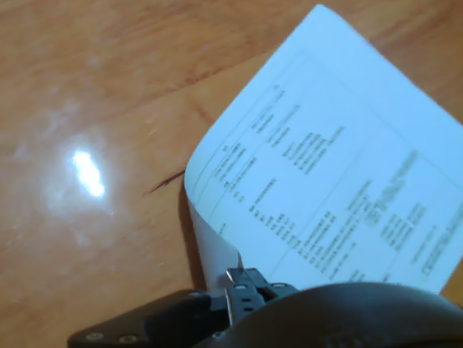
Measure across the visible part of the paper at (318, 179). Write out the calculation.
Physical span ≈ 21.0 cm
Edge pixels: (231, 102), (441, 287)
Span in pixels = √((441 − 231)² + (287 − 102)²) = 280 px
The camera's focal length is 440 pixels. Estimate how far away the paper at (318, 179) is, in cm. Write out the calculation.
Depth = focal length × physical span / span in pixels = 440 × 21.0 / 280 = 33.0 cm
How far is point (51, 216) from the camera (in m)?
0.297
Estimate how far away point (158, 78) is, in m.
0.324
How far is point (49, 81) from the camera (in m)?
0.311
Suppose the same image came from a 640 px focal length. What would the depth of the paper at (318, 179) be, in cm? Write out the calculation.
Depth = focal length × physical span / span in pixels = 640 × 21.0 / 280 = 48.0 cm
